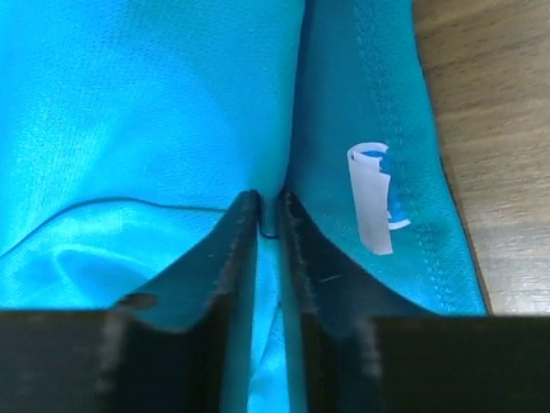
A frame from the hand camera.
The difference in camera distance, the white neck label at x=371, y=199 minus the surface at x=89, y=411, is 13 centimetres.
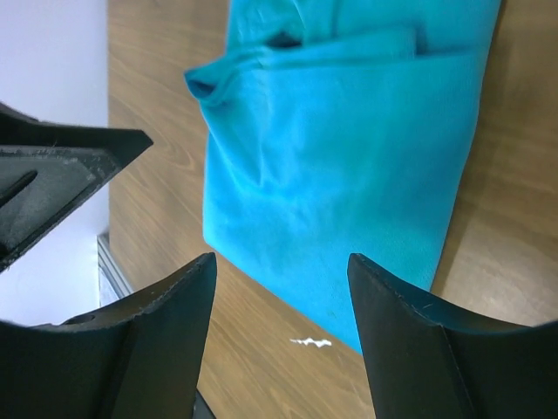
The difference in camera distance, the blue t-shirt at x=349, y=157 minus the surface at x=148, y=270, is -32 centimetres.
